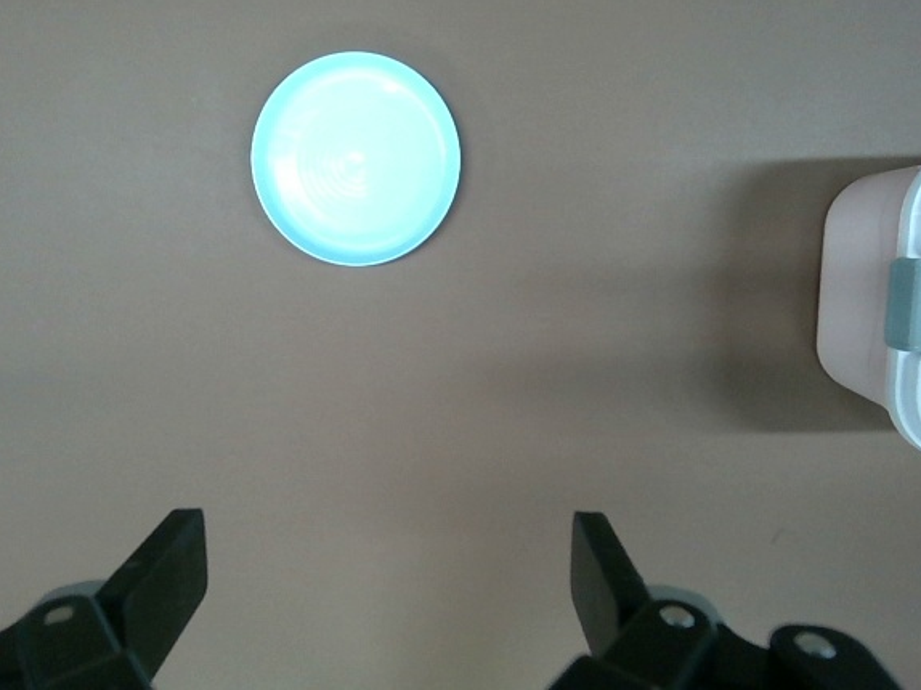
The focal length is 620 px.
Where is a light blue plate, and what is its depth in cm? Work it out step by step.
Position in the image: (355, 148)
Edges: (355, 52), (355, 265)
Span in pixels = 265 - 52 = 213 px
Actual span ≈ 18.6 cm
Depth = focal length * actual span / span in pixels = 620 * 18.6 / 213 = 54.1 cm
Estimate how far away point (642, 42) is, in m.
0.55
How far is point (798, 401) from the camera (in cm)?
59.3
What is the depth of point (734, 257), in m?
0.57
